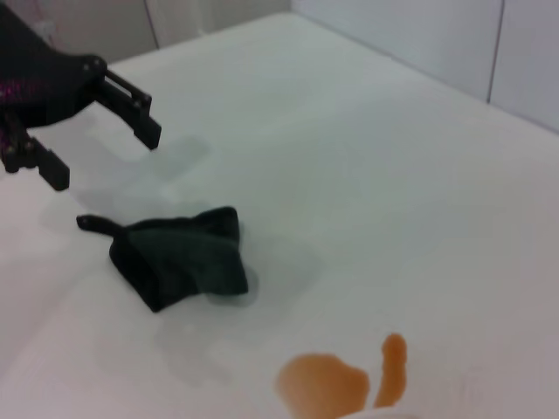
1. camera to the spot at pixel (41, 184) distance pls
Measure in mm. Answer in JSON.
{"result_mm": 517}
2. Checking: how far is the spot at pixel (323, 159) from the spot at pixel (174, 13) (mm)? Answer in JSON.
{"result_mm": 1313}
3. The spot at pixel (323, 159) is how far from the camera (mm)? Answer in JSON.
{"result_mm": 502}
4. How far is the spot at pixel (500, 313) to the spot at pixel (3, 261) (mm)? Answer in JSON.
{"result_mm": 380}
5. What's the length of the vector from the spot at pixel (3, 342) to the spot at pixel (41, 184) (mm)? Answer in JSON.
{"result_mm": 193}
